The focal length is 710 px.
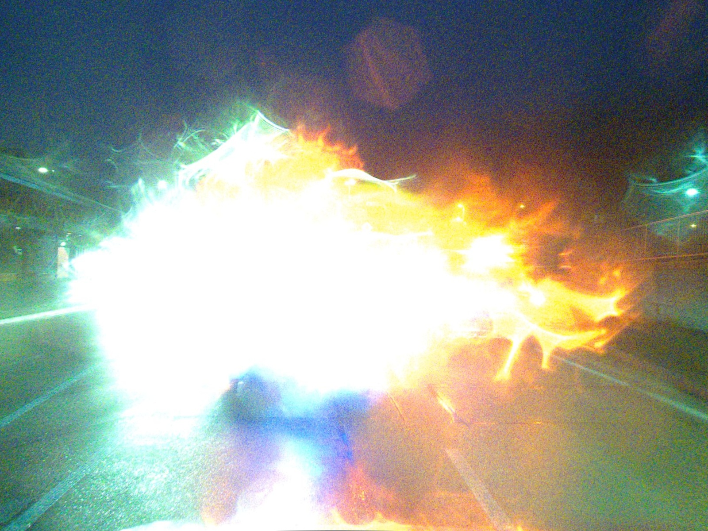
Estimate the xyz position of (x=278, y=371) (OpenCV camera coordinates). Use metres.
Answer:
(-0.80, 1.08, 7.58)

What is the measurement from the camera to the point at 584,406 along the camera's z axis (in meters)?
7.70

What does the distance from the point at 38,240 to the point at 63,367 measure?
21925 mm

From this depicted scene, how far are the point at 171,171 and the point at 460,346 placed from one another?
8859 mm

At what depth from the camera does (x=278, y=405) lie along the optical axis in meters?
7.58

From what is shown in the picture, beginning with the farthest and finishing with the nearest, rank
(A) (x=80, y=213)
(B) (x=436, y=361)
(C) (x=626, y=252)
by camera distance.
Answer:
(A) (x=80, y=213)
(C) (x=626, y=252)
(B) (x=436, y=361)

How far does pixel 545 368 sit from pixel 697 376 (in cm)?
220

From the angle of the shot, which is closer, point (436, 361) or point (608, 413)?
point (608, 413)

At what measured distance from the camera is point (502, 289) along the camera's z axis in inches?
471

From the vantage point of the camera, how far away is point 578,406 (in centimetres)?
775

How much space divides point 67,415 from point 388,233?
45971 millimetres

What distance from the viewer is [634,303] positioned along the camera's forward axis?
64.9 feet

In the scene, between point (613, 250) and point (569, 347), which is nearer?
point (569, 347)

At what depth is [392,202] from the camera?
52496 millimetres

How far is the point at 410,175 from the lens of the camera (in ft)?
171

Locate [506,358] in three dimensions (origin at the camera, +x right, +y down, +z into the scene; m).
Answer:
(2.49, 1.45, 11.75)

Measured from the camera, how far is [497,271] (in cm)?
1192

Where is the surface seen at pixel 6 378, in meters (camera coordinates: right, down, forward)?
(-4.47, 1.38, 9.07)

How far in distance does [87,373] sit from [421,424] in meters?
5.09

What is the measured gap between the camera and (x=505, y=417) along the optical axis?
7243 mm

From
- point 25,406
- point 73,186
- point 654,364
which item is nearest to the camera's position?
point 25,406

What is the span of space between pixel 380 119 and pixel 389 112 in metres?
0.78

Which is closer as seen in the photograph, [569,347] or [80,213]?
[569,347]
